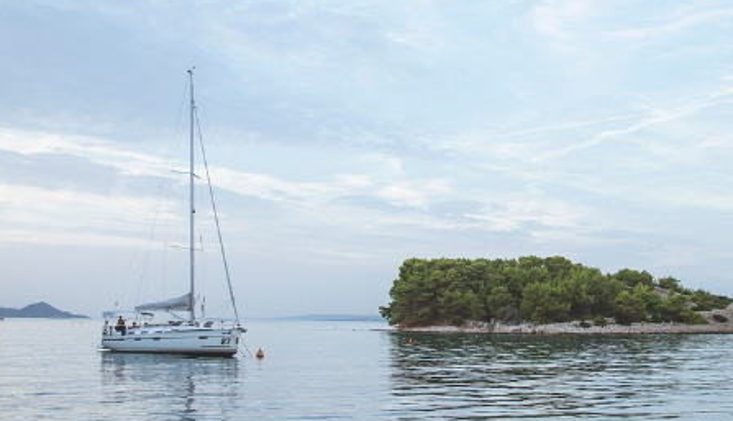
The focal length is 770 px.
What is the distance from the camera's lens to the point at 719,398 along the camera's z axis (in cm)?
3459

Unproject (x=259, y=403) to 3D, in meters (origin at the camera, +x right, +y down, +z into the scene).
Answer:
(-4.58, 8.35, 33.00)

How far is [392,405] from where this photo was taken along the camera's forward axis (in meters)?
32.1

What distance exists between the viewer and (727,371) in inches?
2044

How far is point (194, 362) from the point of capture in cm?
6023

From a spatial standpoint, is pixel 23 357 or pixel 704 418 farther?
pixel 23 357

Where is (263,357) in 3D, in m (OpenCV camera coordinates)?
(-9.33, 13.38, 69.38)

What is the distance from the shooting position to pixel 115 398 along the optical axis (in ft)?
116

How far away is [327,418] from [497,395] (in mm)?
10876

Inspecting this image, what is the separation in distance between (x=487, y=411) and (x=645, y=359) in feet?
129

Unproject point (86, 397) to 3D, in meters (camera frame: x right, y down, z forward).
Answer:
(-13.11, 8.77, 36.03)

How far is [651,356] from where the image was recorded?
69.1 m

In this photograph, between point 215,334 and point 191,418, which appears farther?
point 215,334

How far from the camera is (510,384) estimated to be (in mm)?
41537

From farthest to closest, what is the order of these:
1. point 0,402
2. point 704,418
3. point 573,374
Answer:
point 573,374
point 0,402
point 704,418

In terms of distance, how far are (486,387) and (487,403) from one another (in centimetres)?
755

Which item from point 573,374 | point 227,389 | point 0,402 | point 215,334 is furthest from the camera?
point 215,334

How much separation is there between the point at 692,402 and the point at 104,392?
27.8 metres

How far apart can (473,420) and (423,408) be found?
3819 millimetres

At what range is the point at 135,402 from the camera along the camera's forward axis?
3391 cm

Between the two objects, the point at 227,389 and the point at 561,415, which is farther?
the point at 227,389

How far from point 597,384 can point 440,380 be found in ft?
28.9

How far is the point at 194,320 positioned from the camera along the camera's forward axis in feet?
219
